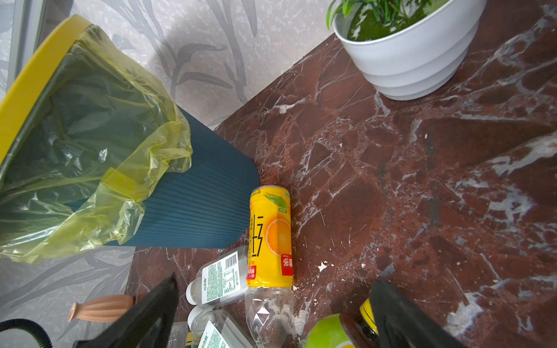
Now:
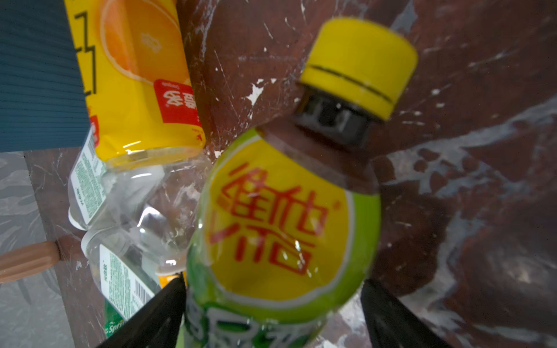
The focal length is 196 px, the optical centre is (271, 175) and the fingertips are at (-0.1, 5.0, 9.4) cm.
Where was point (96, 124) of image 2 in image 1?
[255, 269]
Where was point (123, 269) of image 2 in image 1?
[221, 344]
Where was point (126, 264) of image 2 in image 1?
[224, 339]
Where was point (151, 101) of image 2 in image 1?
[279, 264]
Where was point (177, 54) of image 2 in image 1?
[289, 240]
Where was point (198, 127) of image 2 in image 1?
[292, 276]
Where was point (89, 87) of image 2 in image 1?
[256, 253]
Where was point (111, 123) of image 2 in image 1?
[262, 272]
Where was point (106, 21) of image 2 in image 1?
[269, 229]
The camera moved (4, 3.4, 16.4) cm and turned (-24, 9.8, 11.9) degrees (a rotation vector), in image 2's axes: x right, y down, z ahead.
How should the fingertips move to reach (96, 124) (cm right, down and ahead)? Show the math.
Same point in image 1: (255, 269)
Lens distortion: small
With the camera's turn undone = (255, 269) rotated by (24, -9.8, -11.9) degrees = (234, 186)
Shift in x = 234 - 96 = 138 px
Pixels from centre = 234 - 271 = -37 px
Depth = (focal length · move right - pixels from centre · move ahead) / shift = (196 · 4 - (-37) · 16.4) / 138 = (784 - (-606.8)) / 138 = 1390.8 / 138 = 10.1 cm
Right of the camera ≈ -9.1 cm
Down from the camera ≈ -2.5 cm
From the fingertips = (right, down, depth) - fingertips = (-9.1, -2.5, 10.1) - (-0.1, 5.0, 9.4) = (-9.0, -7.5, 0.7) cm
If I closed now, would that point be between the fingertips? no
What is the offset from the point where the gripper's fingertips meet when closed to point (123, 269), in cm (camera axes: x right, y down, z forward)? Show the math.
Same point in image 1: (221, 344)
Lens distortion: small
With the camera's turn undone = (221, 344) rotated by (24, -9.8, -11.9) degrees = (221, 246)
Shift in x = 221 - 123 = 98 px
Pixels from centre = 221 - 271 = -50 px
Depth = (focal length · move right - pixels from centre · move ahead) / shift = (196 · 4 - (-50) · 16.4) / 98 = (784 - (-820)) / 98 = 1604 / 98 = 16.4 cm
Right of the camera ≈ -12.4 cm
Down from the camera ≈ 7.3 cm
From the fingertips = (right, down, depth) - fingertips = (-12.4, 7.3, 16.4) - (-0.1, 5.0, 9.4) = (-12.3, 2.3, 7.0) cm
If I closed now, would that point be between the fingertips? no
